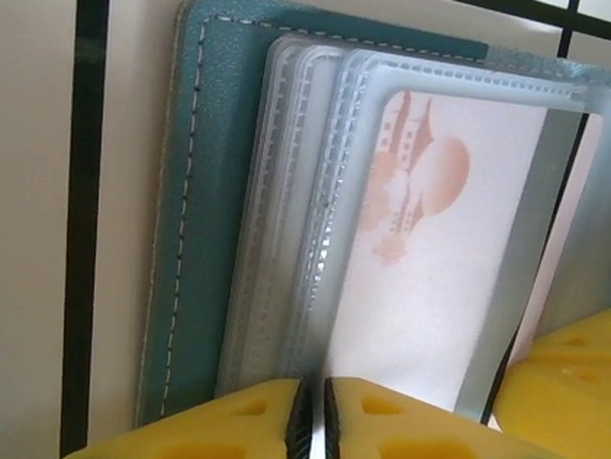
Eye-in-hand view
[request] Verify: TCP axis passes within 0.015 m of the pale card seen at [424, 206].
[reply] no
[request] Please estimate how far the pale card seen at [424, 206] lies ahead of the gripper tips along its pointing axis.
[reply] approx. 0.013 m
